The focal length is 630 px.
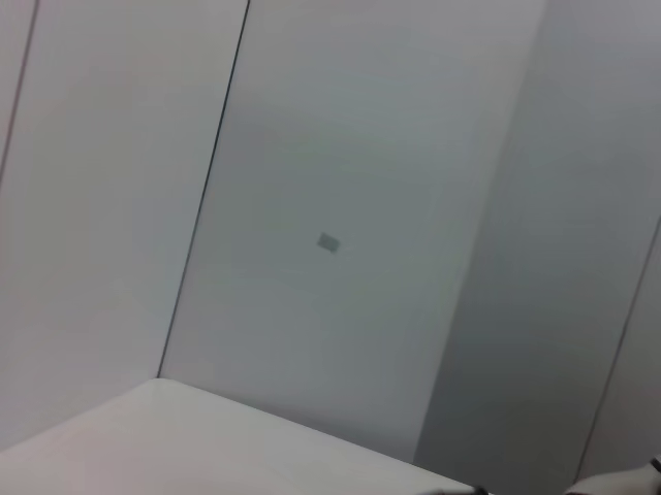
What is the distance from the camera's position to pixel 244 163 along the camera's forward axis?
34.76 inches

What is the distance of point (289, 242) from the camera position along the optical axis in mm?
889

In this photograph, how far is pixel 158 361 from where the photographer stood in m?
0.92

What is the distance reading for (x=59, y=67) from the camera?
55.4 centimetres

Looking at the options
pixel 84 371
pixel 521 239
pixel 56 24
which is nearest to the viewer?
pixel 56 24

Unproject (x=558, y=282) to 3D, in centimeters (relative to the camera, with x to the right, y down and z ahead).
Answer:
(34.9, 4.7, 94.2)

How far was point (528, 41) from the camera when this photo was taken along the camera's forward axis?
0.83m

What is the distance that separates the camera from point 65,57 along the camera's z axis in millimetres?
556

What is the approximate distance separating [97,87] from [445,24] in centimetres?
46.3

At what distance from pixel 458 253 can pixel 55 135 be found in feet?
1.74

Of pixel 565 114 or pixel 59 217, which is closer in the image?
pixel 59 217

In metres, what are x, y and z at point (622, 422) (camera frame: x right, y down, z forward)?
(0.449, 0.259, 0.955)

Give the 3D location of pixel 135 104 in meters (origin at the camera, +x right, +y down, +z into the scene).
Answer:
(-0.201, -0.157, 0.679)

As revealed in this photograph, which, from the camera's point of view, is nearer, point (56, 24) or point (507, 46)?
point (56, 24)

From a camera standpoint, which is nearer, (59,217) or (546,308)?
(59,217)

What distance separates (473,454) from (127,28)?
775 millimetres

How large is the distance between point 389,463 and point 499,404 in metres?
0.23

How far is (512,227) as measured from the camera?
0.94 meters

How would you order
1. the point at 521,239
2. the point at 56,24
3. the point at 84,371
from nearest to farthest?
the point at 56,24 → the point at 84,371 → the point at 521,239

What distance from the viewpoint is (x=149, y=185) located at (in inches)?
29.60

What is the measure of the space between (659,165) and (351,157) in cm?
43.9

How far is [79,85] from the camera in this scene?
58.5 cm

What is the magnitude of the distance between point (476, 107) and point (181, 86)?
0.39 meters
